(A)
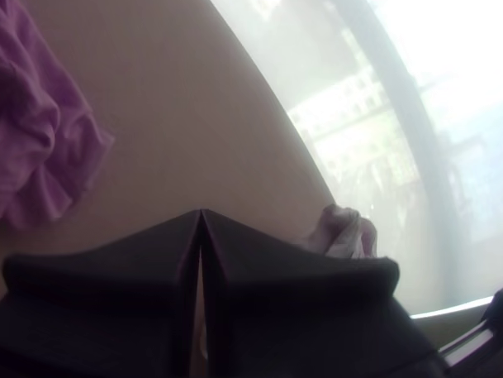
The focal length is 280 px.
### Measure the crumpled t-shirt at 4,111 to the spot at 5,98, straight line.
0.8 centimeters

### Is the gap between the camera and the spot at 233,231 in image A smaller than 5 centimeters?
No

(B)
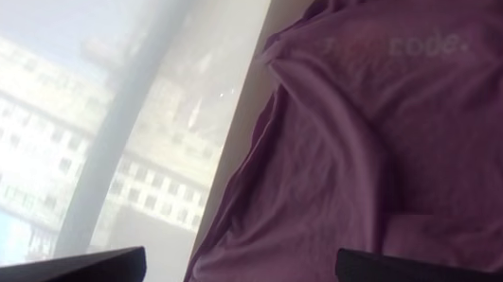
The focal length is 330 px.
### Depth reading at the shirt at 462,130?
20.9 centimeters

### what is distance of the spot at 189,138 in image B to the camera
69.2 centimeters

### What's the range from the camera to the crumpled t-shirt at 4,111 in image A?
11.4 centimeters

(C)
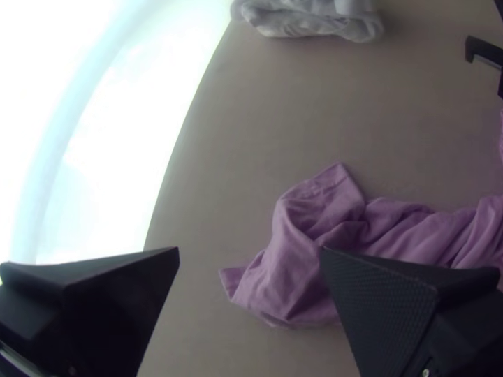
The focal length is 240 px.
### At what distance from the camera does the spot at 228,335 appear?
23.8 centimeters

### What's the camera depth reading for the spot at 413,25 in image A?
38.9 centimeters

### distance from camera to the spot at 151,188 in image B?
62.8 centimeters

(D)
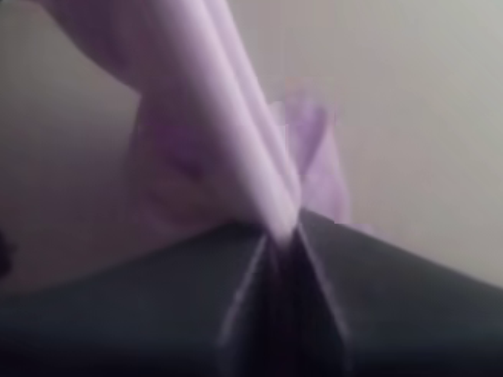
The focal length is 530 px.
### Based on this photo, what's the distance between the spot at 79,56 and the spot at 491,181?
42.2 centimeters

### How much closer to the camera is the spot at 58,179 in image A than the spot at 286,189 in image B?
19.9 centimeters

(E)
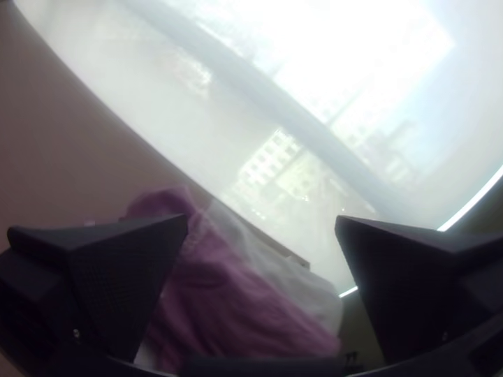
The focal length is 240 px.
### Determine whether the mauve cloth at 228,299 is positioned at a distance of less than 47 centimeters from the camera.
Yes

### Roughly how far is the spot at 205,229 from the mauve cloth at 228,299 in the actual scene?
7.1 centimeters

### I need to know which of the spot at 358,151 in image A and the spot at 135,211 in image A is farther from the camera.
The spot at 358,151 in image A

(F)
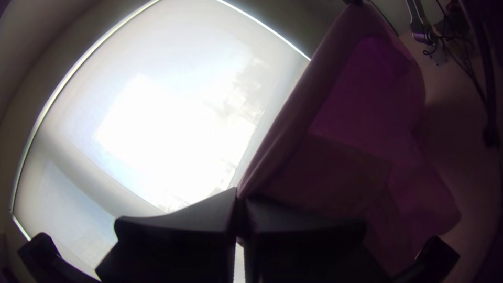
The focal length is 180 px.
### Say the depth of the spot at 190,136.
79.8 centimeters

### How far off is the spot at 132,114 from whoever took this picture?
71.2 centimeters

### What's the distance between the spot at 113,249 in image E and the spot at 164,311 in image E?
14.9 centimeters

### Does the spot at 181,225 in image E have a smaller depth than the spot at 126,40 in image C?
Yes

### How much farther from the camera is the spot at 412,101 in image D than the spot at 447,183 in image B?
26.8 centimeters

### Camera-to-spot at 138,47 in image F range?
74.7 centimeters

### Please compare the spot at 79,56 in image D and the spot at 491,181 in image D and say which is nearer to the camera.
The spot at 491,181 in image D

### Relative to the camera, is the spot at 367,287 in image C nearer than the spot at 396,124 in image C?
Yes

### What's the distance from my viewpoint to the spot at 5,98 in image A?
11.2 centimeters

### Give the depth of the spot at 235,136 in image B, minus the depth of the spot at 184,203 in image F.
-22.7 centimeters

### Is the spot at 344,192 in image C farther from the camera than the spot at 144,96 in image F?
No

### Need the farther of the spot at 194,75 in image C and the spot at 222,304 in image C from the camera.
The spot at 194,75 in image C

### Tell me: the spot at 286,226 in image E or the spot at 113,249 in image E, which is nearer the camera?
The spot at 113,249 in image E

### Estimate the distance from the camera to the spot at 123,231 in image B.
58.2 centimeters

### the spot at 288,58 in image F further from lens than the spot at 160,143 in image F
Yes

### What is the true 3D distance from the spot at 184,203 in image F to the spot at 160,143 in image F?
28.6 centimeters

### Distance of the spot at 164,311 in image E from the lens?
17.3 centimeters

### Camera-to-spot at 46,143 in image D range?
48.0 centimeters

